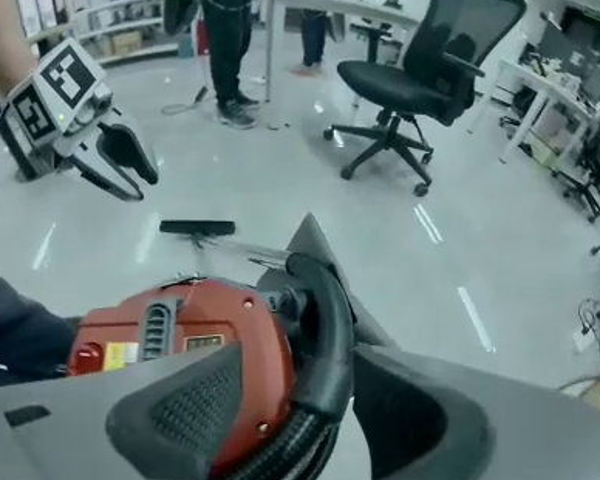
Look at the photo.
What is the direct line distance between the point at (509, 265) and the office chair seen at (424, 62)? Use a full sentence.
The segment joining the point at (509, 265) and the office chair seen at (424, 62) has a length of 1077 millimeters.
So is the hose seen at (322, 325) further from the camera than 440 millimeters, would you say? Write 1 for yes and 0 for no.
0
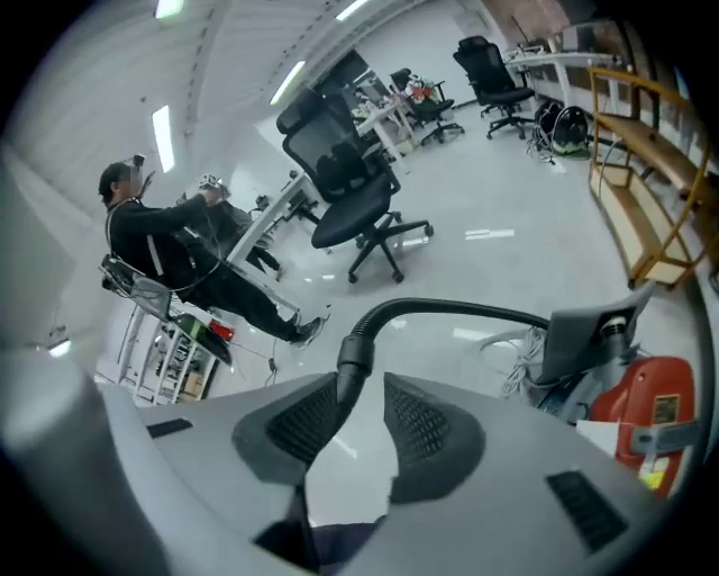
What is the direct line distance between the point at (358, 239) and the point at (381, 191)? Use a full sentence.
The segment joining the point at (358, 239) and the point at (381, 191) has a length of 674 millimeters.
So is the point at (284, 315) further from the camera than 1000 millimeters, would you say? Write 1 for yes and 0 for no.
1
